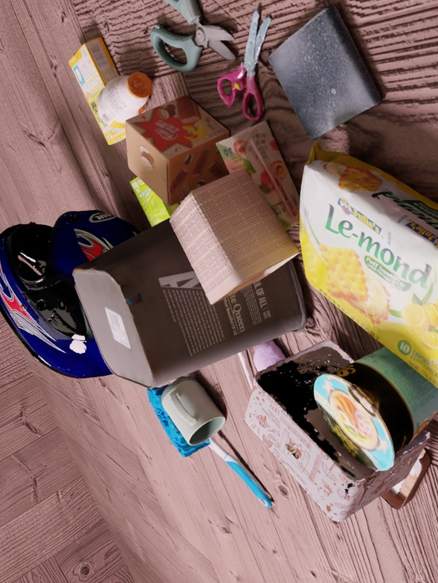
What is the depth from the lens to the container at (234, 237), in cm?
81.0
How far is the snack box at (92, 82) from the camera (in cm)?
110.2
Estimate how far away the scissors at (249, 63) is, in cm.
78.6
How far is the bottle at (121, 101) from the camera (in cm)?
101.1
